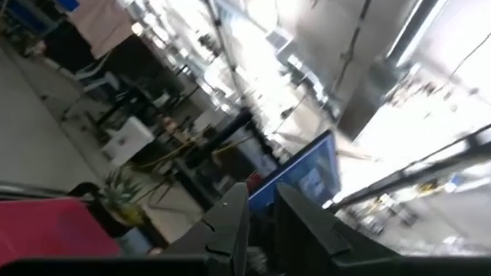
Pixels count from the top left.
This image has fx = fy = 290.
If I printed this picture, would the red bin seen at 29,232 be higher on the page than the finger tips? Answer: no
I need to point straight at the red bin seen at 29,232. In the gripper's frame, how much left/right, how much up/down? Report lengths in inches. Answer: left 10.4, down 6.7
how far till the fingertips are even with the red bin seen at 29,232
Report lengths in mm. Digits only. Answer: 202
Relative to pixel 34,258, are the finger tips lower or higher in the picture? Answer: higher
